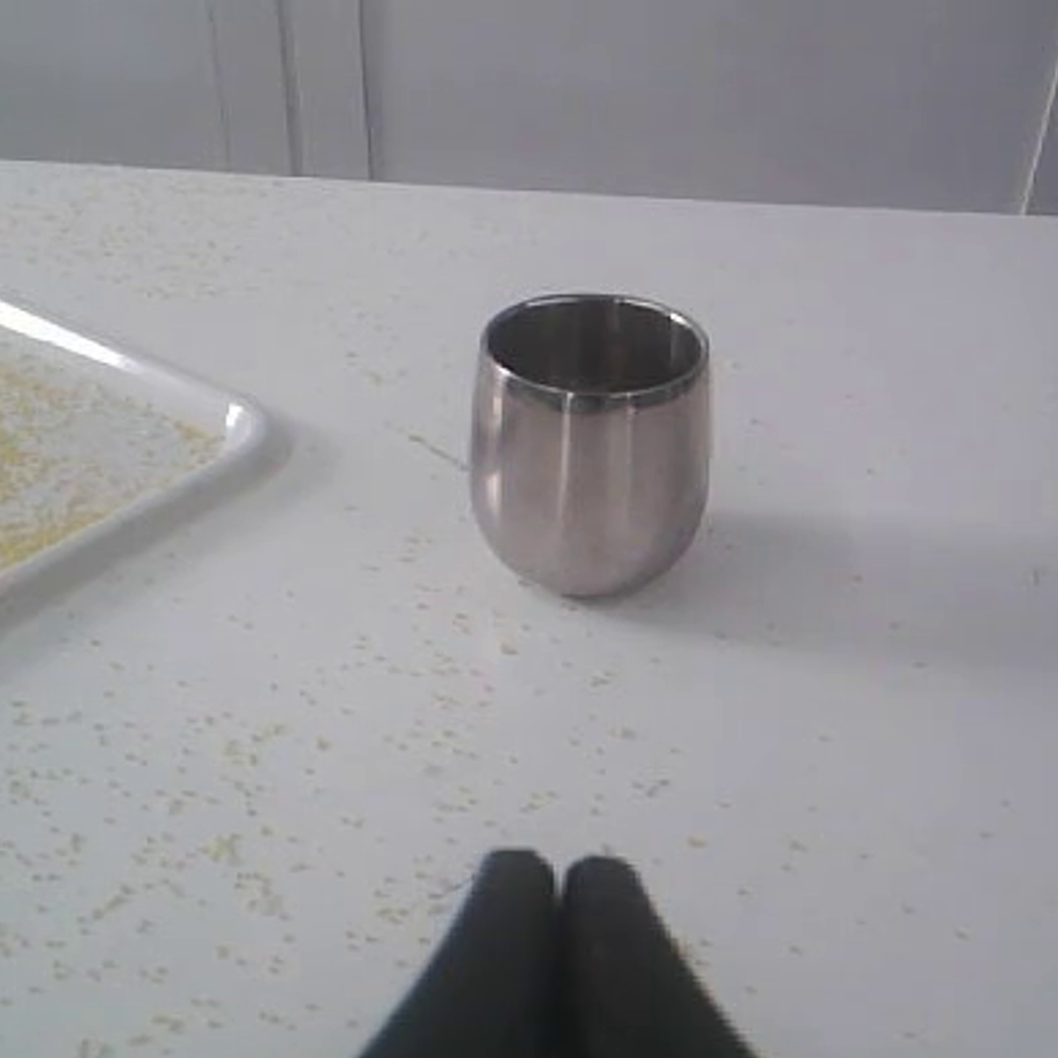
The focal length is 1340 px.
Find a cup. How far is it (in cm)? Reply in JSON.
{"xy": [590, 421], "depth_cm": 39.9}
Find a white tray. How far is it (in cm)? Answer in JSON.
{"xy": [140, 429], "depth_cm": 53.2}
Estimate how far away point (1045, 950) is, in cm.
33.8
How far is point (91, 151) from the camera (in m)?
0.915
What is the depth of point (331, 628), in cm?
43.9
